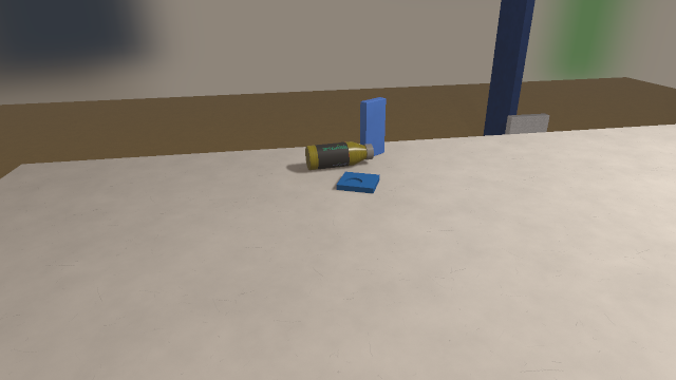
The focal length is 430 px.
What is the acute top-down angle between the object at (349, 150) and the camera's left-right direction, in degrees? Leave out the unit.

15

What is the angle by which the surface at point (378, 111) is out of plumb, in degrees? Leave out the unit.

0

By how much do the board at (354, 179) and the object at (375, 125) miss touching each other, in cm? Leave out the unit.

9.5

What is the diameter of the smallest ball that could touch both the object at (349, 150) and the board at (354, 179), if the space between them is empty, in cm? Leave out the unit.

3.1

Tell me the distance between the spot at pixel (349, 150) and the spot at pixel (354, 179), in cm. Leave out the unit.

7.6

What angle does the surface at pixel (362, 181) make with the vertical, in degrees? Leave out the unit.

85

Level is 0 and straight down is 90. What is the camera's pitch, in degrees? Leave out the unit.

25

